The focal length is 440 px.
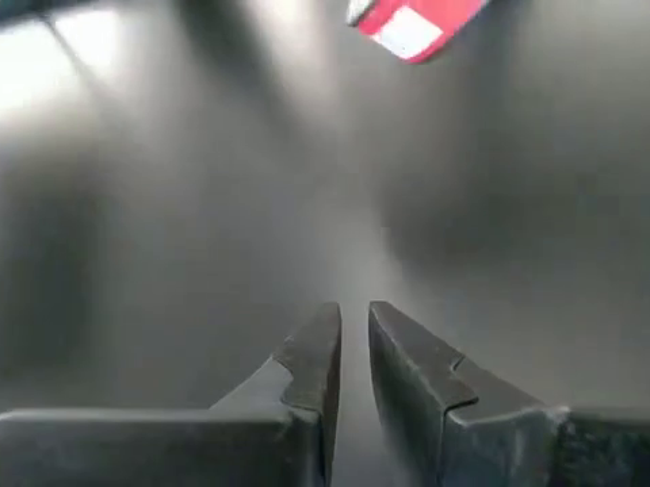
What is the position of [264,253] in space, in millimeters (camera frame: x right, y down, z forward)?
(-36, 6, 262)

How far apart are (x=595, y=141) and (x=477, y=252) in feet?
0.326

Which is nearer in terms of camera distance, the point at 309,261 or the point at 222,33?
the point at 309,261

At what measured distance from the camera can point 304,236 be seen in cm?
26.2

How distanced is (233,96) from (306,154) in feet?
0.281

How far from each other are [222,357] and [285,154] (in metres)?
0.137

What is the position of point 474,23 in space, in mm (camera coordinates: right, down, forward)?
(107, -157, 315)

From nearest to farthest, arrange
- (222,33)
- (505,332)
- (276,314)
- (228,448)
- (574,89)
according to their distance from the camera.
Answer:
(228,448) → (505,332) → (276,314) → (574,89) → (222,33)

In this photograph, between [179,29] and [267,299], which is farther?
[179,29]

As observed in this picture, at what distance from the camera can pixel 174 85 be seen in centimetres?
34.7

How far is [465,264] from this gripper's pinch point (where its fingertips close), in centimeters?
14.3

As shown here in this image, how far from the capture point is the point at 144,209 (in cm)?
29.6

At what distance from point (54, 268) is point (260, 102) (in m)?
0.182

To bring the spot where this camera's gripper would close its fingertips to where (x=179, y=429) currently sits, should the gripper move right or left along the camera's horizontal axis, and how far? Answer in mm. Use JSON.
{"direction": "left", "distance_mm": 20}

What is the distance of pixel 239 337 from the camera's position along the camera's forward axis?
0.241 meters

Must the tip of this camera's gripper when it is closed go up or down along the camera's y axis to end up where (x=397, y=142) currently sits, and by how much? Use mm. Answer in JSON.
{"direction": "up", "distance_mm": 84}

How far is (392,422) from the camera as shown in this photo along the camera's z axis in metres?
0.083

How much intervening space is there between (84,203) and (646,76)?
377mm

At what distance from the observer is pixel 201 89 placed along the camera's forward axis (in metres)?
0.338

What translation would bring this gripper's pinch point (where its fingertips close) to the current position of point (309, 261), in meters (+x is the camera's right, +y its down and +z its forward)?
(-0.018, -0.010, 0.145)

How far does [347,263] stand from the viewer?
0.817 feet

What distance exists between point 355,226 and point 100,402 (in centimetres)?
17.4

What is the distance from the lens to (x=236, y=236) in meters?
0.272

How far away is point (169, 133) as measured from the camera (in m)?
0.324

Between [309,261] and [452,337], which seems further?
[309,261]

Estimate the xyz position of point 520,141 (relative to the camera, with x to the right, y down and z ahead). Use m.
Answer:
(0.117, -0.061, 0.264)

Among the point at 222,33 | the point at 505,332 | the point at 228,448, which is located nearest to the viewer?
the point at 228,448
